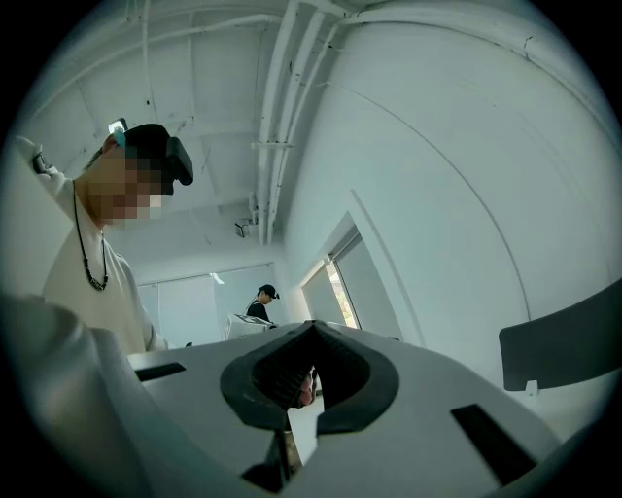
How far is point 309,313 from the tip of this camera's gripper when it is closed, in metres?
2.421

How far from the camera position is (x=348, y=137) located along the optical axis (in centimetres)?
79.7

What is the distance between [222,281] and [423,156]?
2.742 meters

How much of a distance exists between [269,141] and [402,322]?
179.4 cm

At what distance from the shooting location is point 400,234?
606mm

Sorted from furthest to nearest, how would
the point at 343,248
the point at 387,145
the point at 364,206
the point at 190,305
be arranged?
1. the point at 190,305
2. the point at 343,248
3. the point at 364,206
4. the point at 387,145

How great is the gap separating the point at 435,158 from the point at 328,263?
1.303 meters

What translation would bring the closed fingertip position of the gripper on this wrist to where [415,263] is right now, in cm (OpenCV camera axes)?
(44.4, 0.3, 44.6)

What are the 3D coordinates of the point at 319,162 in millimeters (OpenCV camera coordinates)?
(52, -767, 1179)

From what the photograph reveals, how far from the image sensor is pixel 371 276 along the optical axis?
1011 millimetres

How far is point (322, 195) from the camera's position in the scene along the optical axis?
1.206 metres

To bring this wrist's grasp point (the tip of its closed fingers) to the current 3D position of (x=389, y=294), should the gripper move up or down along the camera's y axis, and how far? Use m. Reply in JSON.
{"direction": "down", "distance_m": 0.170}

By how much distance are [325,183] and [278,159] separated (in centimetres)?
67.8

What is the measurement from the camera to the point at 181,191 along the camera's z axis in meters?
1.708

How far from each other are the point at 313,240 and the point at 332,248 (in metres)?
0.211

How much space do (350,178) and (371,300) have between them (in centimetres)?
87.4

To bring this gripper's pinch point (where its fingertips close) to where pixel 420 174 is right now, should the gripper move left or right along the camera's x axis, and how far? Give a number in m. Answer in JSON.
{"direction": "right", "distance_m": 0.430}

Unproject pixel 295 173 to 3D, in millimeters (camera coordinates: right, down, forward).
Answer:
(-231, -1010, 1801)

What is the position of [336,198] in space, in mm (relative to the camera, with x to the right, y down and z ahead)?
(170, -372, 1025)

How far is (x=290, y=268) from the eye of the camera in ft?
7.976

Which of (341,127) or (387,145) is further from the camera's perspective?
(341,127)

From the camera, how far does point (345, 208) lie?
0.912 meters

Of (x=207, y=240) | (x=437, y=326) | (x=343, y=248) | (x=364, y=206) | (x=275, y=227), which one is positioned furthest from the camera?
(x=275, y=227)

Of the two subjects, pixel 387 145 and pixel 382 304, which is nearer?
pixel 387 145

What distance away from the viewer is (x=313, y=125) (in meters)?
1.168

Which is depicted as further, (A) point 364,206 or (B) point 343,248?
(B) point 343,248

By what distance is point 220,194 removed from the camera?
6.757ft
